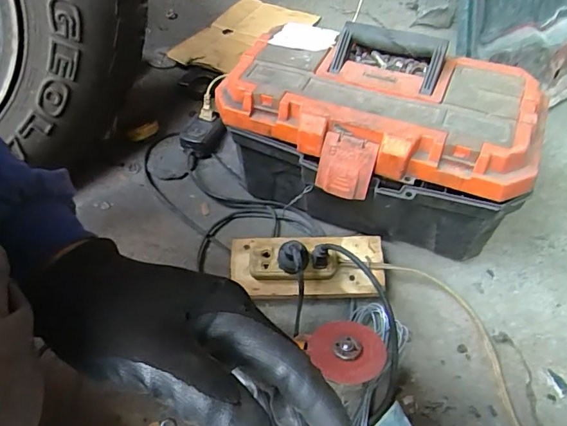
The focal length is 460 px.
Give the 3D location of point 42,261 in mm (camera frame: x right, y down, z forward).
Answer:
(-122, 25, 233)

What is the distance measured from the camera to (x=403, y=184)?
52.3cm

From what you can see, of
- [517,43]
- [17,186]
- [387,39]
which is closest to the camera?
[17,186]

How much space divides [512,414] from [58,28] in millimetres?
683

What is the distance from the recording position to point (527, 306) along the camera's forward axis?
1.948 ft

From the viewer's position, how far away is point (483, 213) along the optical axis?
522 millimetres

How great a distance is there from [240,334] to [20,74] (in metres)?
0.499

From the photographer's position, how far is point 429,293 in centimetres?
60.9

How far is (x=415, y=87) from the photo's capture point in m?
0.550

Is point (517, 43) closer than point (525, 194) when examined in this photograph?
No

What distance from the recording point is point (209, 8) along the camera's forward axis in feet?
3.630

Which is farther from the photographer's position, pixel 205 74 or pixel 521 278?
pixel 205 74

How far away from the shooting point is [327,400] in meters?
0.240

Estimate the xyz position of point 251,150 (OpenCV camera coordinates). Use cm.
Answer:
(-4.3, -8.3, 61.3)

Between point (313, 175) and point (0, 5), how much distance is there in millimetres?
401

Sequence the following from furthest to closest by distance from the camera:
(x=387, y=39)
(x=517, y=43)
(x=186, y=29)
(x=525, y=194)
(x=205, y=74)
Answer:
(x=186, y=29), (x=205, y=74), (x=517, y=43), (x=387, y=39), (x=525, y=194)

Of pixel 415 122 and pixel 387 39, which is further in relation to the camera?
pixel 387 39

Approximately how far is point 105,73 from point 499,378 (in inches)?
24.86

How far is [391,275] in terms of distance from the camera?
0.622 metres

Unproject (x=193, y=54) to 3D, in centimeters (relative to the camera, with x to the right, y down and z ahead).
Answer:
(-18.3, -32.3, 93.9)

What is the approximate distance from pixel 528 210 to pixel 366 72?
0.332m

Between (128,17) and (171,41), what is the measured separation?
434mm

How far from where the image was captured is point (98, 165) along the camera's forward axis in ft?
2.562
